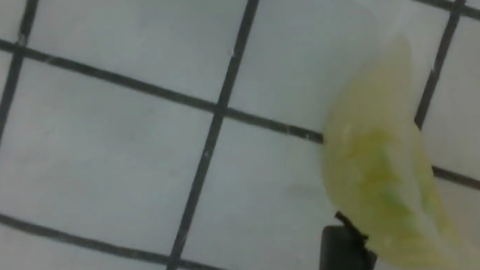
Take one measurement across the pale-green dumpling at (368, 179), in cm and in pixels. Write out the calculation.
True size ≈ 2.7 cm
Edge pixels: (328, 193), (428, 160)
Size in the image = √((428 − 328)² + (193 − 160)²) = 105 px
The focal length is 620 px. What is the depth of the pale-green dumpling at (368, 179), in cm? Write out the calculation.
Depth = focal length × true size ÷ size in the image = 620 × 2.7 ÷ 105 = 15.9 cm
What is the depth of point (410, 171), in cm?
15.5
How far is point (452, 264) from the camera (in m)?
0.161
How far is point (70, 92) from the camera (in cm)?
14.4
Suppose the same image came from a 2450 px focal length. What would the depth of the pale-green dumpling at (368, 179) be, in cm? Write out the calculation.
Depth = focal length × true size ÷ size in the image = 2450 × 2.7 ÷ 105 = 63.0 cm
